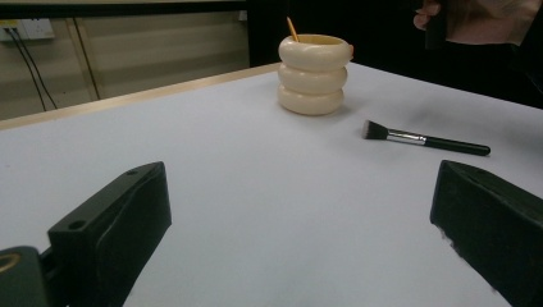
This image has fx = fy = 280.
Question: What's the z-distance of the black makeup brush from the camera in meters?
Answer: Around 0.344 m.

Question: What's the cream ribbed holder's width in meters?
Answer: Around 0.096 m.

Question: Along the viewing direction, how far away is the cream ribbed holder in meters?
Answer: Around 0.375 m.

